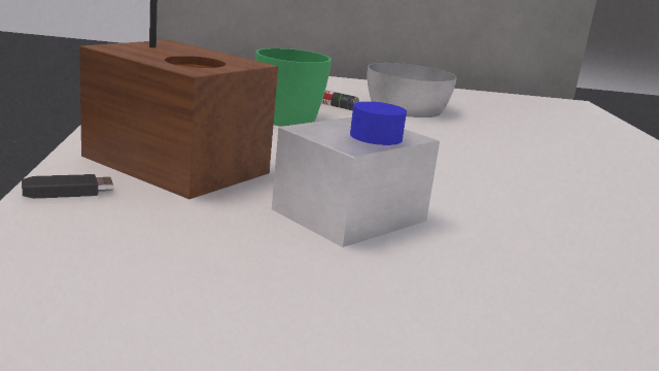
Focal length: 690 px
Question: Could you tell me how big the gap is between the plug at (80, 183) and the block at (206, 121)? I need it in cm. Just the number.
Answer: 2.1

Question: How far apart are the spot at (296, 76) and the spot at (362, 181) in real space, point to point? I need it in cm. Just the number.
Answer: 22.5

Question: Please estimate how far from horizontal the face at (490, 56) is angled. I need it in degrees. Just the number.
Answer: 90

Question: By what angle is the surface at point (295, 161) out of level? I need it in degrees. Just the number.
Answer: 90

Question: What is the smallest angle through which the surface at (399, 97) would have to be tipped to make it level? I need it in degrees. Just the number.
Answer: 75

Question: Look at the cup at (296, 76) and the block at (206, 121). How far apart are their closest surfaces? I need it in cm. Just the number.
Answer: 9.2

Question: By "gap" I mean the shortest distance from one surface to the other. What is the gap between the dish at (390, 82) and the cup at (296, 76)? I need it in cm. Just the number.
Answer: 7.6

